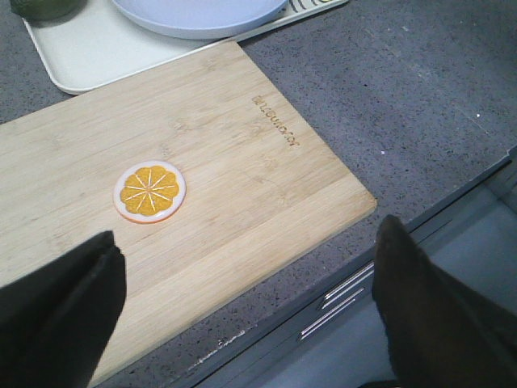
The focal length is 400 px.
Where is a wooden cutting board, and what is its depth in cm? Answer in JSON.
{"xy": [270, 191], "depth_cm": 33.2}
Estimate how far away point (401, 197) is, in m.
0.347
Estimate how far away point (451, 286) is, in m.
0.080
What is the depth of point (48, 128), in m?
0.355
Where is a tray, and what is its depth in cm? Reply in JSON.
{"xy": [89, 50], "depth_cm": 43.0}
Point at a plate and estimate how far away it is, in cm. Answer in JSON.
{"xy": [195, 19], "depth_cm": 46.6}
